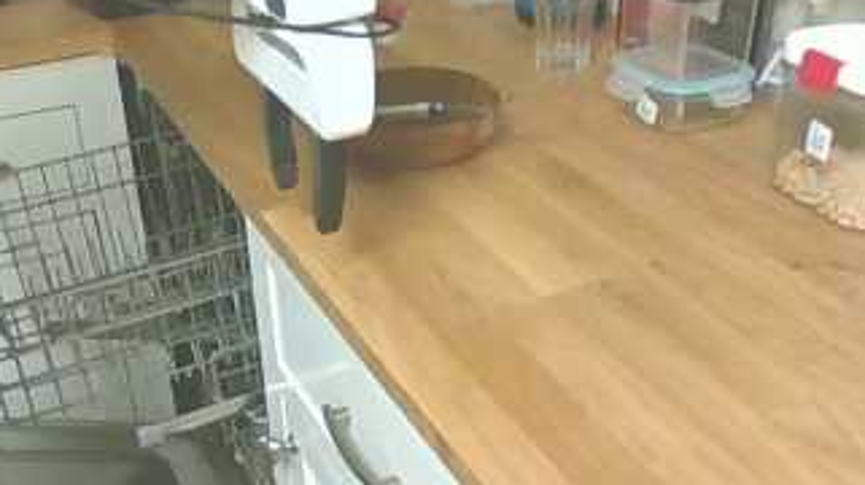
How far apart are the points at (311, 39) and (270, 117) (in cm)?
16.5
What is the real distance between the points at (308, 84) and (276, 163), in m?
0.152
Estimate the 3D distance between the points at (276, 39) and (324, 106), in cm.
9.9
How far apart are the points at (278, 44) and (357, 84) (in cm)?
9.4
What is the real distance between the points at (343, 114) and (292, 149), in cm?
16.3
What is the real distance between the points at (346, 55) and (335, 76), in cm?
1.6
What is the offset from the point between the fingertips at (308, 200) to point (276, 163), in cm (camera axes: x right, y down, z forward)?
-2.9, -3.2, 1.7
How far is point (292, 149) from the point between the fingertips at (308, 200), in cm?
5.0
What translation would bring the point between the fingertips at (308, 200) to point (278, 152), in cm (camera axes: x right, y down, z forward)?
-2.6, -4.1, 1.4
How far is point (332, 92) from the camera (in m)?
0.711
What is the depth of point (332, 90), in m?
0.711
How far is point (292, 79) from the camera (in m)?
0.760
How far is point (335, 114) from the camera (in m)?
0.718
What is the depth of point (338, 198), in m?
0.806
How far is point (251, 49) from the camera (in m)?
0.830
